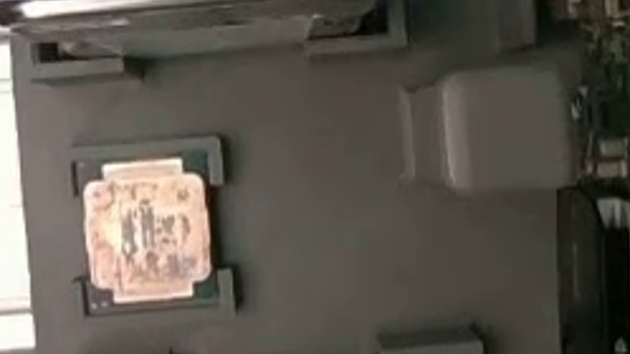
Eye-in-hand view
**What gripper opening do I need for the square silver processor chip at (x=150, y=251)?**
43 millimeters

